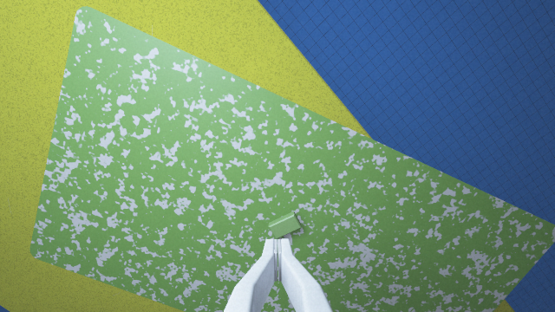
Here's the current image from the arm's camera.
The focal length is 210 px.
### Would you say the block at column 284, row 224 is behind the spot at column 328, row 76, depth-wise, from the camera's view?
No

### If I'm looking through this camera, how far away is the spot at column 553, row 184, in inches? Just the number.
43.6

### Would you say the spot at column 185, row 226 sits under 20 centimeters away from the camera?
No

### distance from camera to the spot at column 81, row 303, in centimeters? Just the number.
32.1

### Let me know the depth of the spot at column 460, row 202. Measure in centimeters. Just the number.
27.5

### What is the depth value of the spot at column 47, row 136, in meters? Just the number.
0.261

